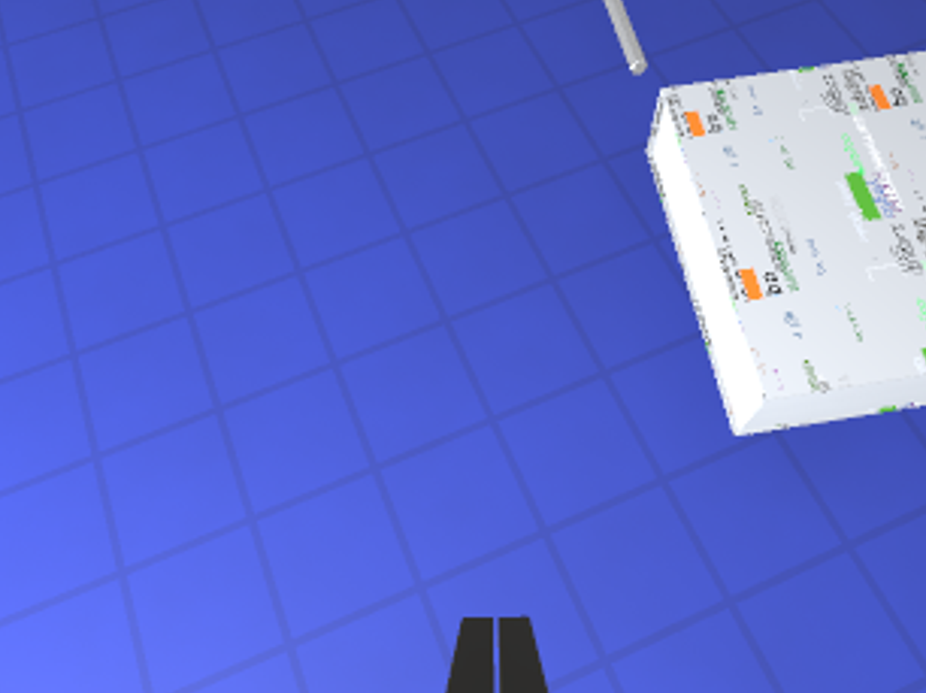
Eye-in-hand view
Prompt: Compute the distance from the fingertips to the driver bit.
Response: 317mm

Prompt: Approach-axis distance from fingertips to point (821, 649), please.
Response: 97mm

Prompt: gripper-frame offset to point (809, 331)?
Response: 108mm right, 47mm up and 125mm forward

Prompt: How far in the gripper's pointing direction does point (809, 128) lie beyond the fingertips?
Response: 174mm

